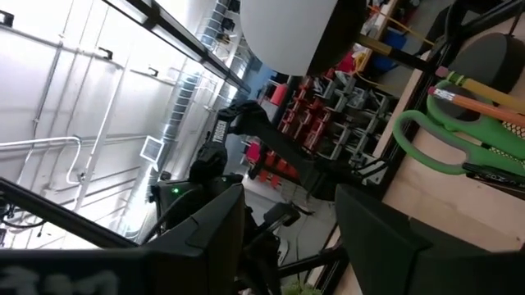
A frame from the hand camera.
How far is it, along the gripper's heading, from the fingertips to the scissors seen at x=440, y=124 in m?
roughly 0.122 m
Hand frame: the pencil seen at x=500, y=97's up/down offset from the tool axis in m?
0.026 m up
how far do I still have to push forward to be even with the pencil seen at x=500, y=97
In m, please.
roughly 0.081 m
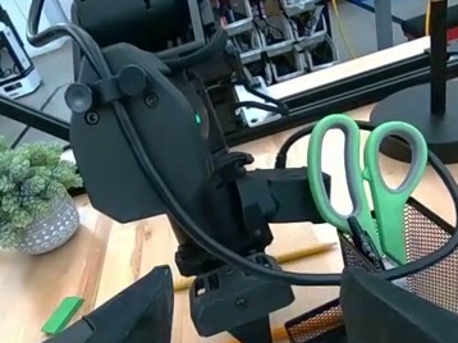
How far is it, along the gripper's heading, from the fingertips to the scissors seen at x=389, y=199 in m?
roughly 0.145 m
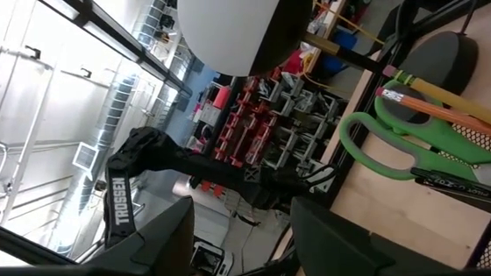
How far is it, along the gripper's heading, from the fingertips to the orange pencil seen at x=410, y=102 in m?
roughly 0.111 m
